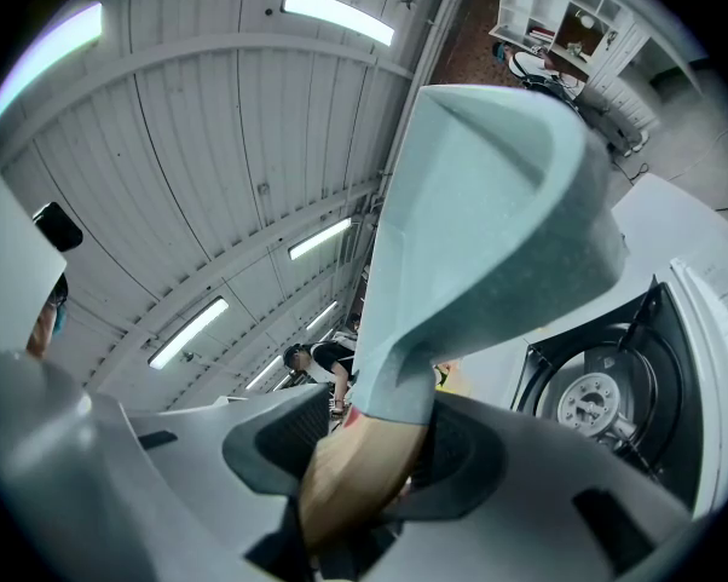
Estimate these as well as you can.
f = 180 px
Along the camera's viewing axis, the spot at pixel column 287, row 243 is two hundred seventy-seven centimetres out.
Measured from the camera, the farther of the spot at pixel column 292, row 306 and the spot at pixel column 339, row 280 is the spot at pixel column 339, row 280.
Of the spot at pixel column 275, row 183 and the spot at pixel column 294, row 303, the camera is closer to the spot at pixel column 275, row 183.
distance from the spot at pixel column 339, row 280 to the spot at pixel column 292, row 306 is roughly one hundred fifty-one centimetres
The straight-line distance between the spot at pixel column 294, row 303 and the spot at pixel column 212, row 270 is two hundred twenty-three centimetres.
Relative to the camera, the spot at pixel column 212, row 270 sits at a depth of one hundred seventy-six centimetres.
